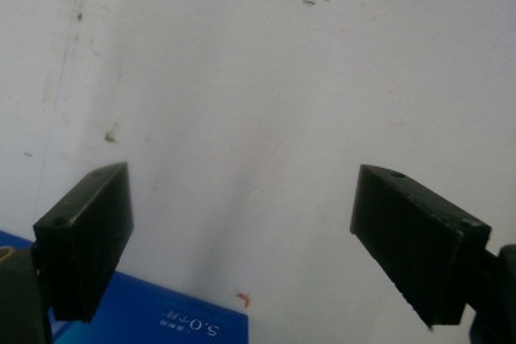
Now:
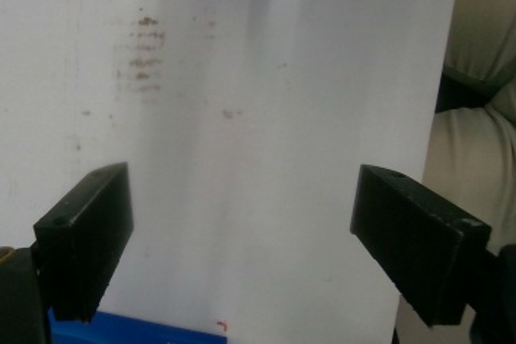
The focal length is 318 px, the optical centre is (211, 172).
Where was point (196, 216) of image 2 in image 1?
[234, 142]
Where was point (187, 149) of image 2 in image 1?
[239, 42]
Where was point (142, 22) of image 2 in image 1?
out of view
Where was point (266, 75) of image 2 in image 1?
out of view
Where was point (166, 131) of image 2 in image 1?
[214, 11]
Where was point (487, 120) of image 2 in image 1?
out of view
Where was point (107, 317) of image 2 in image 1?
hidden
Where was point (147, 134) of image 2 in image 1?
[185, 11]
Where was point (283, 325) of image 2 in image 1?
[326, 310]
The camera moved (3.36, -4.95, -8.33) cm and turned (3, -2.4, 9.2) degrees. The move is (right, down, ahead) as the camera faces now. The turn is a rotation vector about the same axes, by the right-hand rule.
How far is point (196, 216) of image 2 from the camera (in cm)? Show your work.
Same point in image 1: (234, 142)
Lens distortion: small
Without the rotation = (234, 142) rotated by (-3, 2.4, -9.2) degrees = (244, 154)
Shift in y = 154 - 216 = -62 px
Pixels from centre = 154 - 172 = -18 px
Depth = (focal length * move down - pixels from centre * move ahead) / shift = (318 * (-4.95) - (-18) * (-8.33)) / (-62) = (-1574.1 - 149.94) / (-62) = -1724.04 / (-62) = 27.8 cm
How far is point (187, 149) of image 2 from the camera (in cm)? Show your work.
Same point in image 1: (239, 42)
Lens distortion: small
Without the rotation = (239, 42) rotated by (-3, 2.4, -9.2) degrees = (232, 57)
Shift in y = 57 - 149 = -92 px
Pixels from centre = 57 - 172 = -115 px
Depth = (focal length * move down - pixels from centre * move ahead) / shift = (318 * (-4.95) - (-115) * (-8.33)) / (-92) = (-1574.1 - 957.95) / (-92) = -2532.05 / (-92) = 27.5 cm
